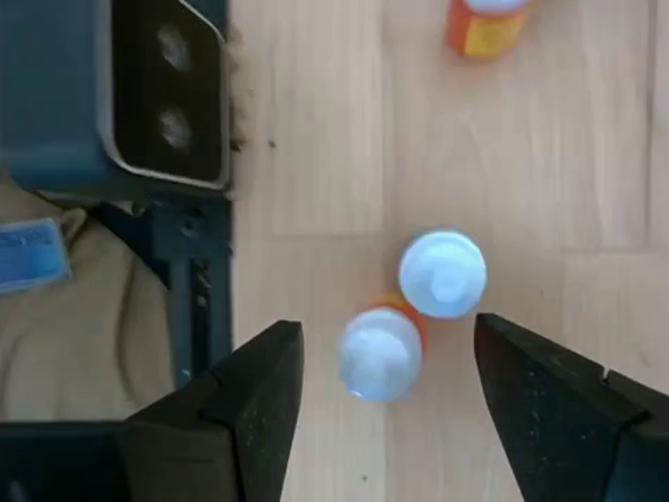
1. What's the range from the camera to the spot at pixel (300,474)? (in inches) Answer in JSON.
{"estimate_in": 5.2}
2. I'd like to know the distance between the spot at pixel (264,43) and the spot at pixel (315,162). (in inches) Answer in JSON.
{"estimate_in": 1.5}
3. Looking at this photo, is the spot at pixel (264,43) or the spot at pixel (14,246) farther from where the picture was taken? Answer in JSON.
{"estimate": "spot at pixel (14,246)"}
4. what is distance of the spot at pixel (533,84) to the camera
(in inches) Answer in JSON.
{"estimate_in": 4.5}
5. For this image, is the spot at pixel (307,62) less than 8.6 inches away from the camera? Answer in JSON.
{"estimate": true}
